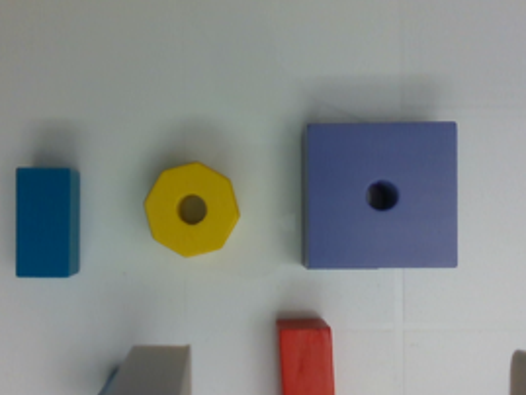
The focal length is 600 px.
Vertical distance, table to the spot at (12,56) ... 0.0 cm
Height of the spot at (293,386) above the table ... 2.8 cm
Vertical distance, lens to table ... 35.3 cm
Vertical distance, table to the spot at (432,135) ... 3.0 cm
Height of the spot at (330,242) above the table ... 2.9 cm
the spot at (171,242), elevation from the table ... 2.9 cm
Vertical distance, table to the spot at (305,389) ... 2.8 cm
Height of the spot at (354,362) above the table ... 0.0 cm
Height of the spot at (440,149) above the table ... 2.9 cm
